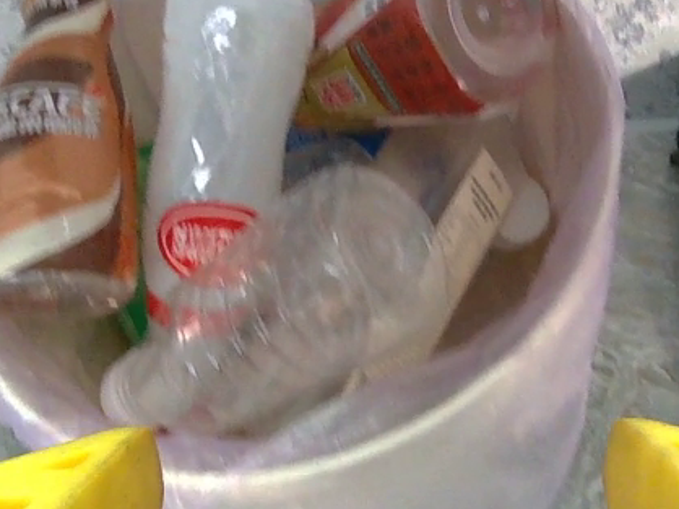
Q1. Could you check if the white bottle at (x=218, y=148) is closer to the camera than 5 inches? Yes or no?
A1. no

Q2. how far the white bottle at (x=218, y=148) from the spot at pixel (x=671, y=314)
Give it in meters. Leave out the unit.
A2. 0.374

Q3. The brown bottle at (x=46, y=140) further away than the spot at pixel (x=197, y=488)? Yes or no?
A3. yes

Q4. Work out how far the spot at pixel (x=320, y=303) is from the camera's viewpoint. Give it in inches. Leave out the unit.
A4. 7.3

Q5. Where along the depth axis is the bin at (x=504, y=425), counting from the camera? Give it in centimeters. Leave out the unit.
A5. 19.1

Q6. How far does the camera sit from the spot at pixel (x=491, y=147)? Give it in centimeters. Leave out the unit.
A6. 28.9

